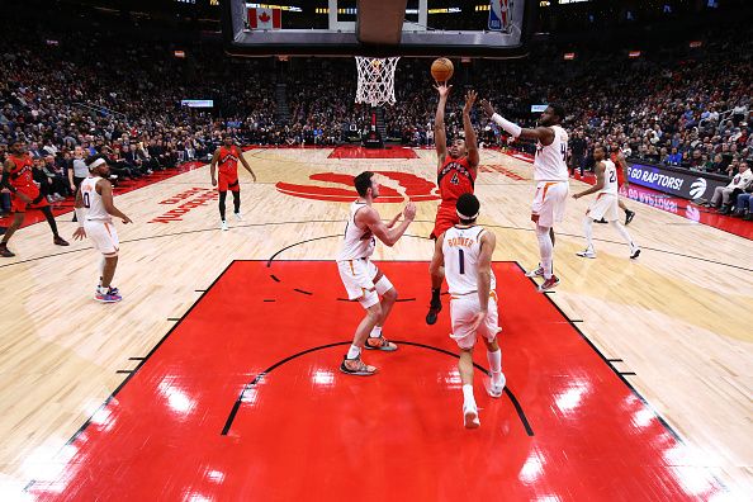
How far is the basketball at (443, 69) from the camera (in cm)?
594.1
